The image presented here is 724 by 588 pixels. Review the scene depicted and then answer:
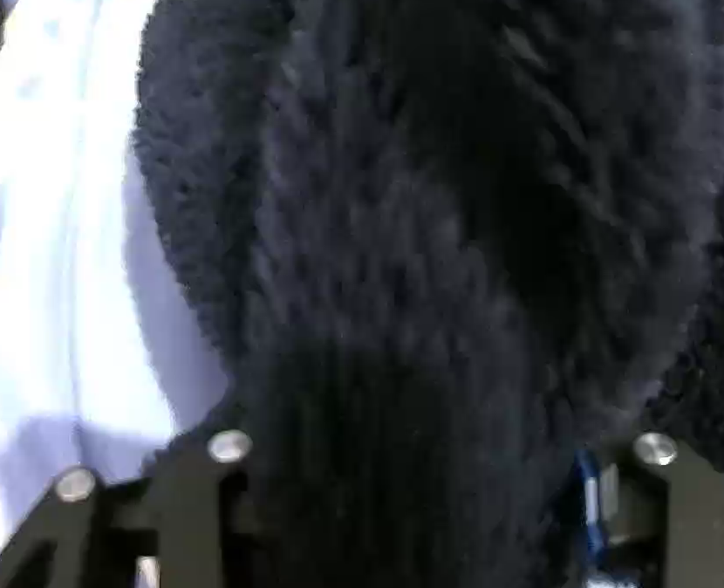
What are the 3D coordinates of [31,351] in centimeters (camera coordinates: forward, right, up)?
(18.8, -13.5, -2.7)

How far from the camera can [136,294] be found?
0.210 metres

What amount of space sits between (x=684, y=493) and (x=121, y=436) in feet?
0.616

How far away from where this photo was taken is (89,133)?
0.754ft

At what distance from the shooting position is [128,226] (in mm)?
220

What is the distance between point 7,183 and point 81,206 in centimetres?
4.4

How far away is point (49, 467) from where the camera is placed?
0.174 metres

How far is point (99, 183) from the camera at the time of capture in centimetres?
22.3

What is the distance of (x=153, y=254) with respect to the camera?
218mm

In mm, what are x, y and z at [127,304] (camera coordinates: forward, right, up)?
(208, -97, -7)

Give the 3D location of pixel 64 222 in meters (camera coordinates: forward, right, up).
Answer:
(0.212, -0.133, 0.027)

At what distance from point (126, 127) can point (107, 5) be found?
0.097 m

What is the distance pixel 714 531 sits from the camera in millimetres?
55

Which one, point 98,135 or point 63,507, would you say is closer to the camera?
point 63,507

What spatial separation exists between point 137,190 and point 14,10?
161 mm

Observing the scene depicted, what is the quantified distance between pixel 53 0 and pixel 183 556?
0.328m

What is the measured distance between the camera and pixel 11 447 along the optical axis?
0.172 m

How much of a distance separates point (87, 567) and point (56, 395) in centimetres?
15.3

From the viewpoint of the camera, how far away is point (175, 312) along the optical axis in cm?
21.2
